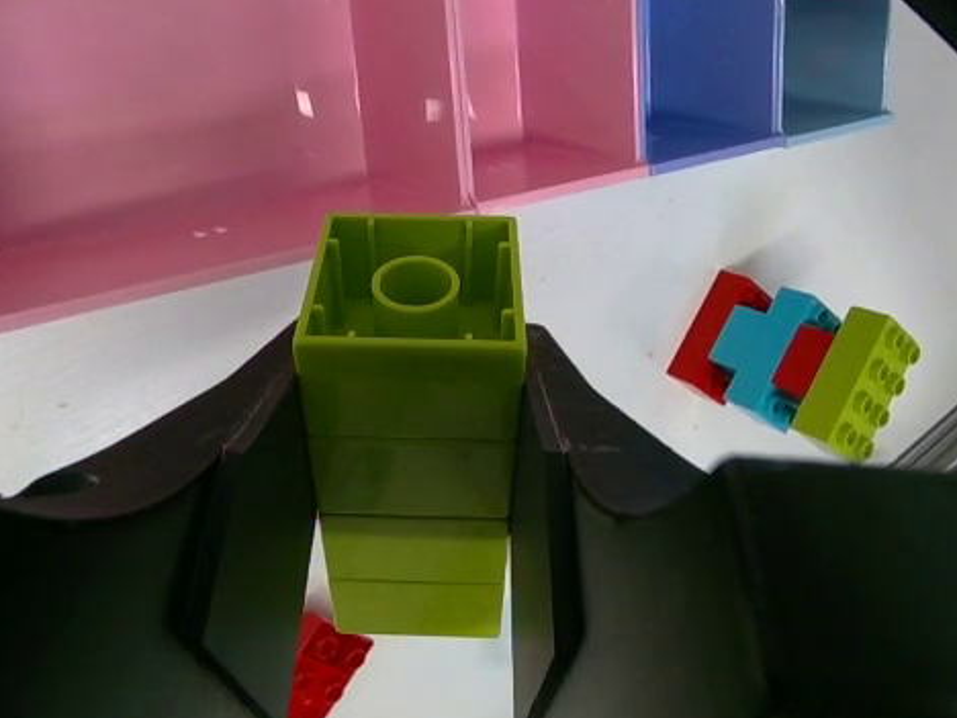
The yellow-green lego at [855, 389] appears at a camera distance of 34.6cm.
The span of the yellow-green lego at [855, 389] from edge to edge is 3.6cm.
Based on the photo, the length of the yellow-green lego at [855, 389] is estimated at 6.3cm.
